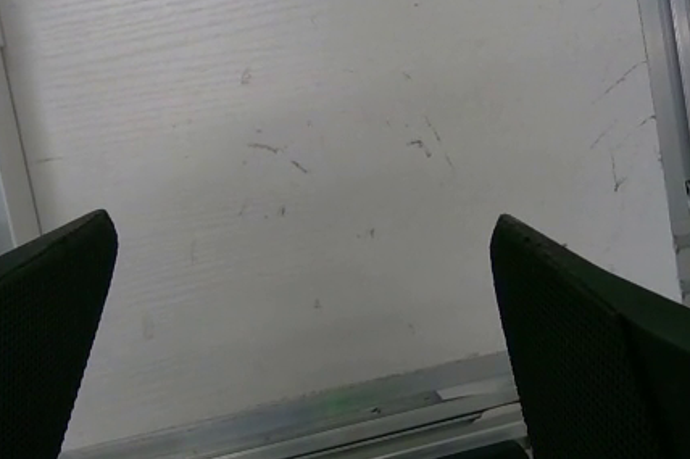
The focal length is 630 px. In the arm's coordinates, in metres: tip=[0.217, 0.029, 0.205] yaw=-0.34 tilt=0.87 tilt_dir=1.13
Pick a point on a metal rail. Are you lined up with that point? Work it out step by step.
Metal rail: at (674, 37)
Spot straight below the gripper: (273, 182)
Offset right in the image ≈ 0.254 m
Offset up in the image ≈ 0.091 m
Image right, in the arm's axes = (cos(yaw), sin(yaw)) = (cos(-0.34), sin(-0.34)) = (0.943, -0.333)
Image up, in the arm's axes = (-sin(yaw), cos(yaw)) = (0.333, 0.943)
Move = offset right × image right + offset up × image up = 0.254 × (0.943, -0.333) + 0.091 × (0.333, 0.943) = (0.270, 0.001) m
Goal = tip + move = (0.217, 0.029) + (0.270, 0.001) = (0.487, 0.030) m
Distance to move = √(0.270² + 0.001²) = 0.270 m
Lined up (within 0.02 m)? 0.270 ≥ 0.02, so no
